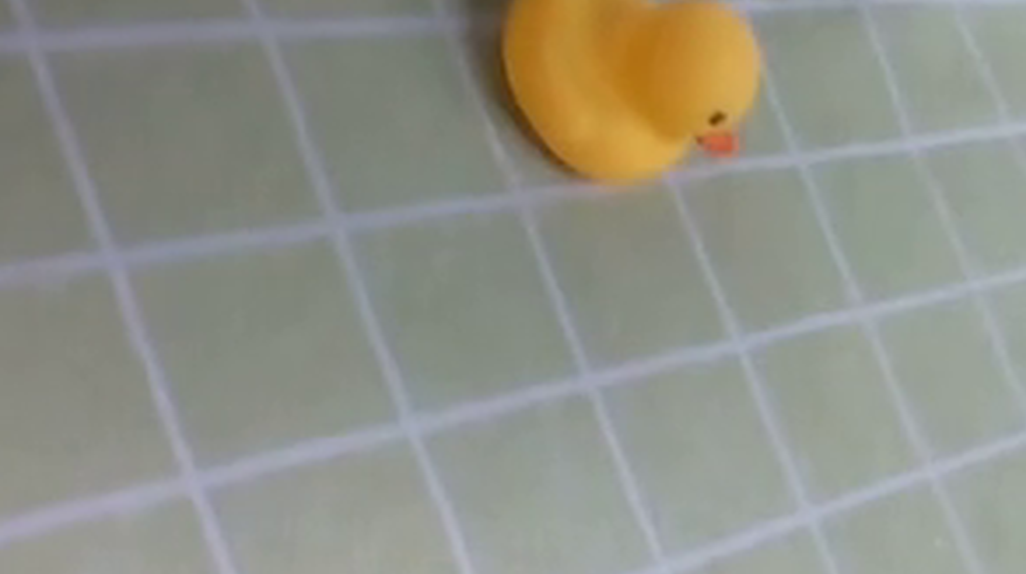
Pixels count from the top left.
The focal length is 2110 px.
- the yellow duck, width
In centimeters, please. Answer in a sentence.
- To fit around the yellow duck, the fingers should spread 5.2 centimetres.
